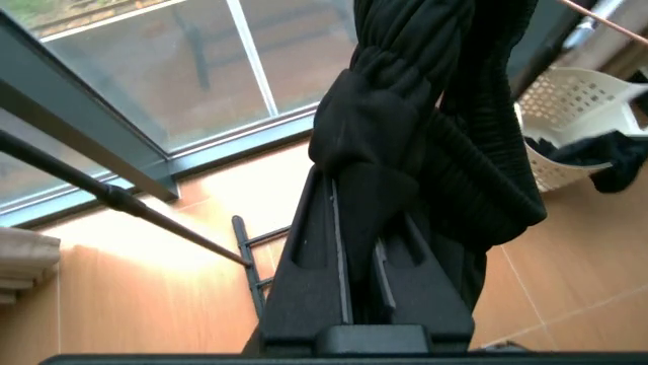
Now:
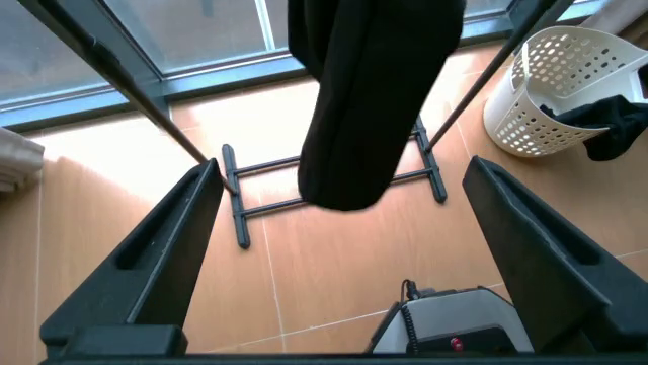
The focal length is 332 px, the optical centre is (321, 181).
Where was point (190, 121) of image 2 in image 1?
[199, 195]
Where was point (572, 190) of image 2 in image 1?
[585, 221]
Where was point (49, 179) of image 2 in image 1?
[66, 270]
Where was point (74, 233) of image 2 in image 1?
[94, 324]
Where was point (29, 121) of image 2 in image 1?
[43, 215]
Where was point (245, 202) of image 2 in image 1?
[260, 272]
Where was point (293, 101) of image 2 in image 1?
[293, 165]
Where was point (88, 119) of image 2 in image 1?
[100, 204]
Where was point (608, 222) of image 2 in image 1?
[629, 250]
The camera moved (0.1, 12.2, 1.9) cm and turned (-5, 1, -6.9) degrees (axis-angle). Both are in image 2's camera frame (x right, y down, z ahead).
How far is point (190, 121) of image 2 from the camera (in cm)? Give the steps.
Same point in image 1: (199, 195)
Lens distortion: small
With the camera's turn undone = (199, 195) rotated by (5, -1, 6.9) degrees = (193, 151)
Disparity in y = 151 - 121 = 30 px
Pixels from centre = 151 - 181 = -30 px
Depth = (focal length * move down - pixels from centre * move ahead) / disparity = (332 * 12.2 - (-30) * 1.9) / 30 = (4050.4 - (-57)) / 30 = 4107.4 / 30 = 136.9 cm
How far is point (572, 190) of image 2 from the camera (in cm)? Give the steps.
Same point in image 1: (585, 221)
Lens distortion: small
With the camera's turn undone = (585, 221) rotated by (5, -1, 6.9) degrees = (568, 222)
Disparity in y = 222 - 190 = 32 px
Pixels from centre = 222 - 181 = 41 px
Depth = (focal length * move down - pixels from centre * move ahead) / disparity = (332 * 12.2 - 41 * 1.9) / 32 = (4050.4 - 77.9) / 32 = 3972.5 / 32 = 124.1 cm
